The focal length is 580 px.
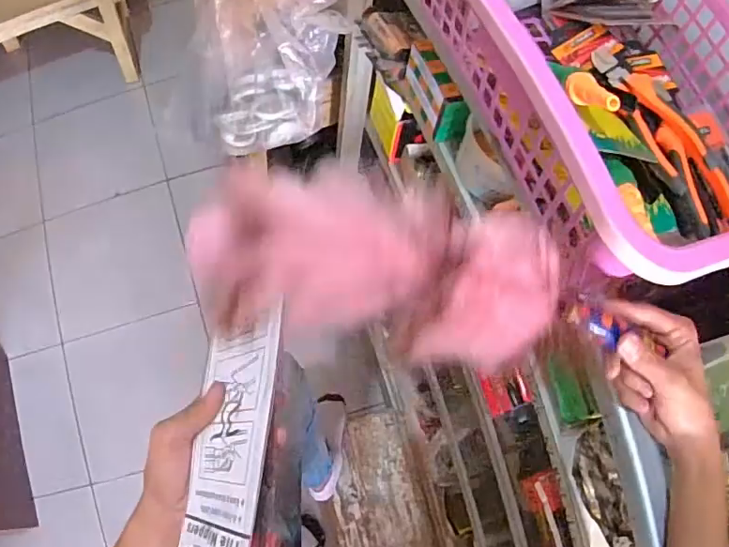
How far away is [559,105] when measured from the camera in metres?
0.360

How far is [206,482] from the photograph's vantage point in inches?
13.06

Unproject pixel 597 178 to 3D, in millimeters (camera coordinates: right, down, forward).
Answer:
(148, -62, 339)

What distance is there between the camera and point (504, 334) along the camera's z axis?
32.7 cm

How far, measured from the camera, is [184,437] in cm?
35.0

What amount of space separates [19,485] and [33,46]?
1.623 m

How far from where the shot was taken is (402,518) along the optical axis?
116.9cm

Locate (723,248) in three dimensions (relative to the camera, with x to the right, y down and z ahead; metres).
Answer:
(0.250, -0.025, 0.340)

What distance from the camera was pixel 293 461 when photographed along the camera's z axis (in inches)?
27.73

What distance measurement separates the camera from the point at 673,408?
15.05 inches

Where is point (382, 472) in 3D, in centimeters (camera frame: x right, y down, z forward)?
(4.7, 43.2, 121.1)

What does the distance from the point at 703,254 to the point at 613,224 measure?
75 mm

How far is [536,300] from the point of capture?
33.0cm

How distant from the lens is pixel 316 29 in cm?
83.4

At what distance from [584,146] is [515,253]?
10.0 cm
